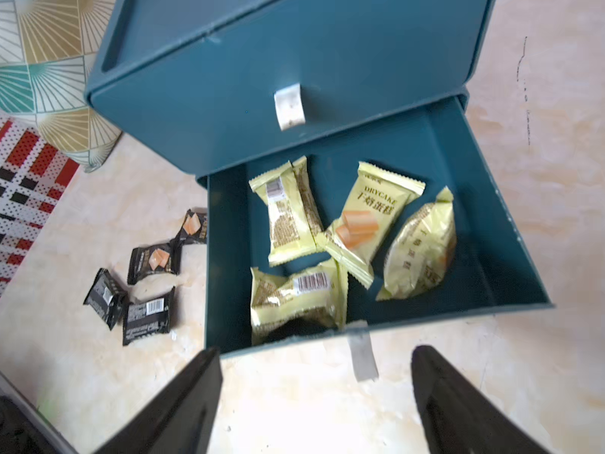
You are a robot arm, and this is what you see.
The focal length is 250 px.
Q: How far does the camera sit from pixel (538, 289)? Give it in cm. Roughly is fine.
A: About 12 centimeters from the camera.
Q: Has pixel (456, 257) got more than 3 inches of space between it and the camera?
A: Yes
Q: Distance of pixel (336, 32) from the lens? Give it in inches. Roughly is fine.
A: Its depth is about 4 inches.
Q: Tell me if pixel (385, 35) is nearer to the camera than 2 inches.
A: No
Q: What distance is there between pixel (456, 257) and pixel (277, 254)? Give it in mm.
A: Estimated: 134 millimeters.
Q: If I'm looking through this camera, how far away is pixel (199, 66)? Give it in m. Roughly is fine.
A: Depth: 0.12 meters.
